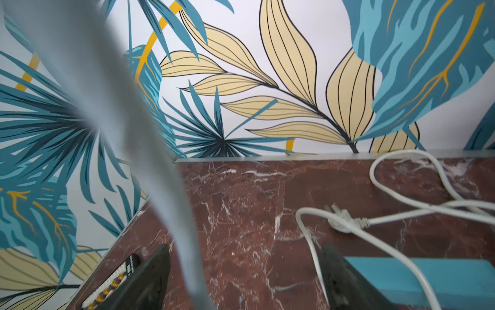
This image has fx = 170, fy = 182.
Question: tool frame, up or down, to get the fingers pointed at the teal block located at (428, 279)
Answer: Move down.

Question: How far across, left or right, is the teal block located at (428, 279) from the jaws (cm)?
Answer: Roughly 19 centimeters to the right.

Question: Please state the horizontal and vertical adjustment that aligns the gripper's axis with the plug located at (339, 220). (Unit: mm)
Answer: Move 155 millimeters to the right and 129 millimeters down.

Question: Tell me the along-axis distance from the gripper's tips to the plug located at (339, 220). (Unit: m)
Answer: Estimated 0.14 meters.

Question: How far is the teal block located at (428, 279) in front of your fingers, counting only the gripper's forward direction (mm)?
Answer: Close to 47 millimeters.

